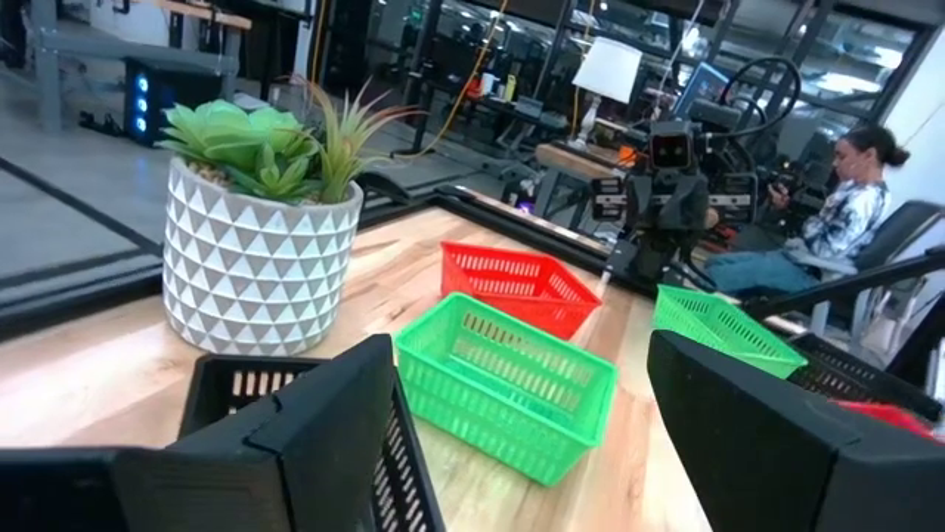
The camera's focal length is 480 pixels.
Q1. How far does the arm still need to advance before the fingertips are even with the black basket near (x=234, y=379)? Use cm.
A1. Estimated 13.9 cm.

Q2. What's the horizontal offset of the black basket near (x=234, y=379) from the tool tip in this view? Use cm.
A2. For the black basket near (x=234, y=379): 15.0 cm to the left.

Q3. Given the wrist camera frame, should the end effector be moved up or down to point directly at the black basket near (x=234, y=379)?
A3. I'd say down.

